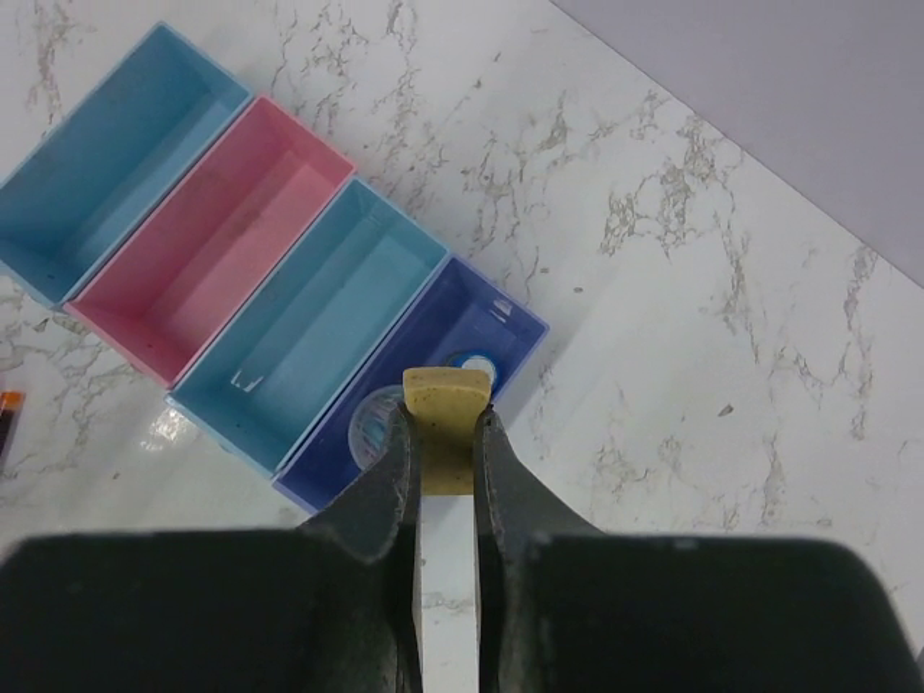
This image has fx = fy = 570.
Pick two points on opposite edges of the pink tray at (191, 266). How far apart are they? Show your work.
Actual size ≈ 16.8 cm
Opposite edges: (117, 349), (304, 128)
Size in the image = √((304 − 117)² + (349 − 128)²) = 289 px
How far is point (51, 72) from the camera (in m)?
0.392
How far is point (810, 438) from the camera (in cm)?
42.1
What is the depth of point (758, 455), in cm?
41.6
